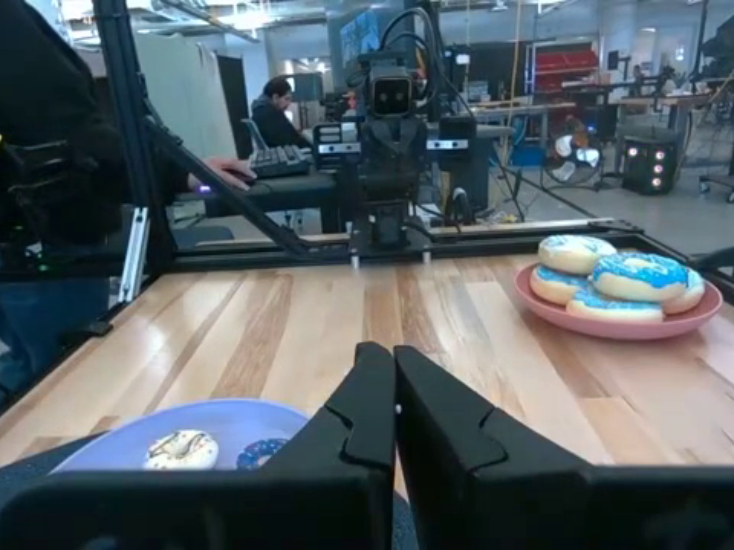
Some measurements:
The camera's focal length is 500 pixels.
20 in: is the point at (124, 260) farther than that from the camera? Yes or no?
yes
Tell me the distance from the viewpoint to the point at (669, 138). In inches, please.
Roughly 147.1 in from the viewpoint.
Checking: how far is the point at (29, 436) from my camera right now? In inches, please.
The depth is 15.4 in.
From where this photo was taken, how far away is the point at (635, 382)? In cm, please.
42.2 cm or so.
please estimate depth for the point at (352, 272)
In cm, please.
71.7 cm, roughly.
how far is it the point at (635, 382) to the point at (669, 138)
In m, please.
4.017 m or so.
